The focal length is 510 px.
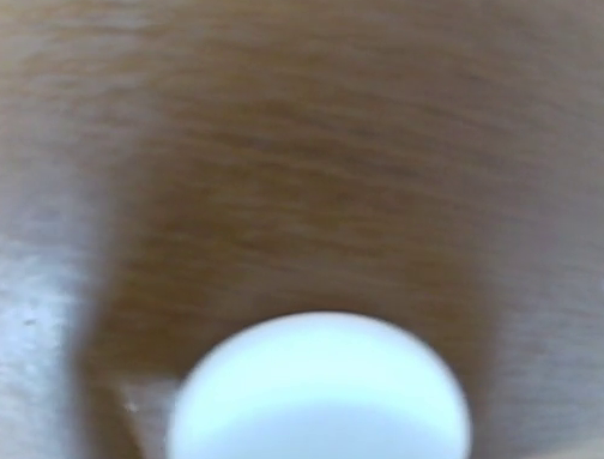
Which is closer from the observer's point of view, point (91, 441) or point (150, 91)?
point (150, 91)

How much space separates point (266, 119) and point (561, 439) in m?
0.092

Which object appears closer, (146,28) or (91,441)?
(146,28)

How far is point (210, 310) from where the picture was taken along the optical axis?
79mm

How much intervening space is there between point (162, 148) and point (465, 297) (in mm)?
53

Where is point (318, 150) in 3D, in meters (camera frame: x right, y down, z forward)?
(0.002, -0.011, 0.072)

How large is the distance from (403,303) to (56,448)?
0.250ft

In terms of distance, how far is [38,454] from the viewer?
0.090 m

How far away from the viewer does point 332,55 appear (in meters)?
0.067

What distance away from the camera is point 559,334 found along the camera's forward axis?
0.277 feet

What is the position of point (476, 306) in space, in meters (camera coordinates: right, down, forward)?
(0.029, 0.013, 0.081)

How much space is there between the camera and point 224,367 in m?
0.072

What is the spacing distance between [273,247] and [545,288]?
4.8 centimetres

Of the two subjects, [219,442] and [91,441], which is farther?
[91,441]

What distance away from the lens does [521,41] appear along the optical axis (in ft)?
0.219

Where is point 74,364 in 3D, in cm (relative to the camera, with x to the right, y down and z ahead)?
(-4.1, 2.4, 8.2)

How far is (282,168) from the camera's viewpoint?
72 mm

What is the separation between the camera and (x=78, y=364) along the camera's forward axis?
0.269 ft

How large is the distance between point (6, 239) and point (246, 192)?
0.137 feet

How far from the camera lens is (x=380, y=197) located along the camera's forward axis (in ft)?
0.243

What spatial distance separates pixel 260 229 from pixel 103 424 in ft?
0.166
